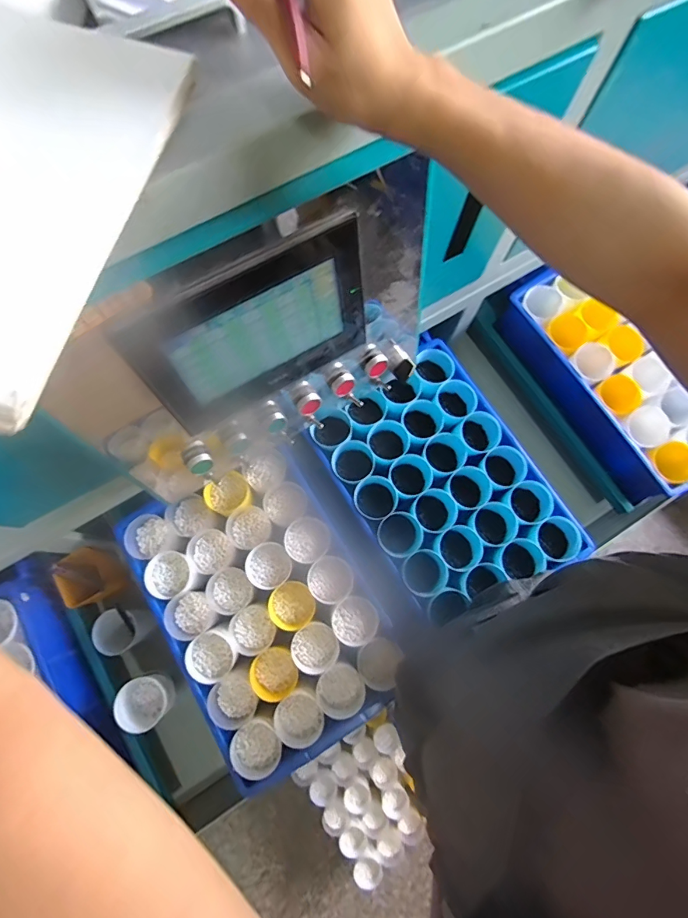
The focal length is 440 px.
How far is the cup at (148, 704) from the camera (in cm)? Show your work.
Endpoints: (113, 704), (174, 704)
Real size ≈ 8.5 cm
Apparent size = 174 - 113 = 61 px
Depth = focal length · real size / apparent size = 440 · 8.5 / 61 = 61.3 cm
